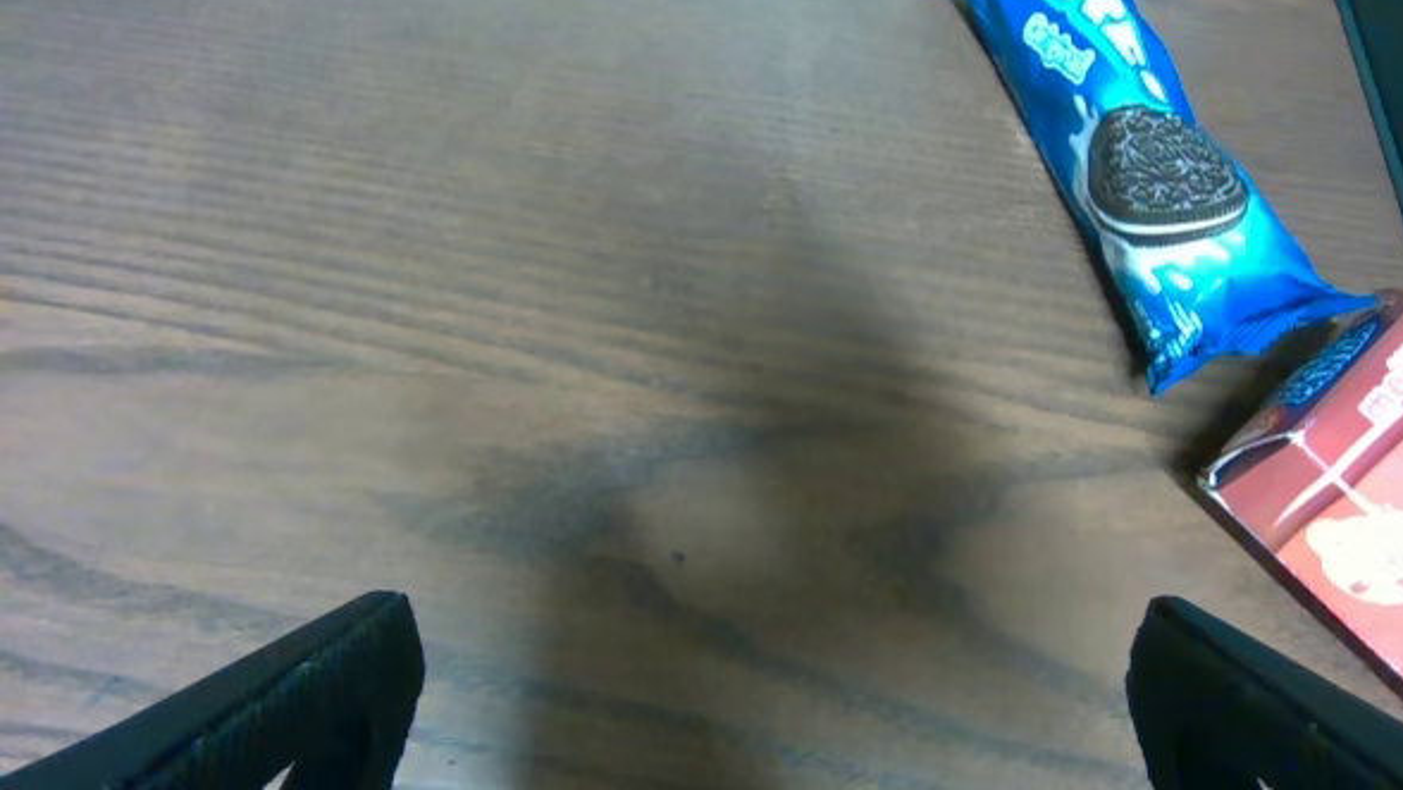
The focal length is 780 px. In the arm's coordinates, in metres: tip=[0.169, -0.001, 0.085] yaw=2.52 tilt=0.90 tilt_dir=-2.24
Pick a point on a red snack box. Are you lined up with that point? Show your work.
Red snack box: pixel (1399, 516)
Going straight down, the gripper lands at: (736, 681)
Gap right in the image ≈ 0.147 m
Gap up in the image ≈ 0.032 m
Image right, in the arm's axes = (cos(yaw), sin(yaw)) = (cos(2.52), sin(2.52)) = (-0.813, 0.582)
Image up, in the arm's axes = (-sin(yaw), cos(yaw)) = (-0.582, -0.813)
Move = gap right · image right + gap up · image up = 0.147 · (-0.813, 0.582) + 0.032 · (-0.582, -0.813) = (-0.138, 0.060) m
Target = tip + move = (0.169, -0.001) + (-0.138, 0.060) = (0.031, 0.059) m
Length of the move = √((-0.138)² + 0.060²) = 0.150 m
Lined up (within 0.02 m)? 0.150 ≥ 0.02, so no
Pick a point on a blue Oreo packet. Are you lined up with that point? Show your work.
Blue Oreo packet: pixel (1122, 146)
Going straight down, the gripper lands at: (736, 681)
Gap right in the image ≈ 0.101 m
Gap up in the image ≈ 0.134 m
Image right, in the arm's axes = (cos(yaw), sin(yaw)) = (cos(2.52), sin(2.52)) = (-0.813, 0.582)
Image up, in the arm's axes = (-sin(yaw), cos(yaw)) = (-0.582, -0.813)
Move = gap right · image right + gap up · image up = 0.101 · (-0.813, 0.582) + 0.134 · (-0.582, -0.813) = (-0.160, -0.050) m
Target = tip + move = (0.169, -0.001) + (-0.160, -0.050) = (0.009, -0.051) m
Length of the move = √((-0.160)² + (-0.050)²) = 0.168 m
Lined up (within 0.02 m)? 0.168 ≥ 0.02, so no
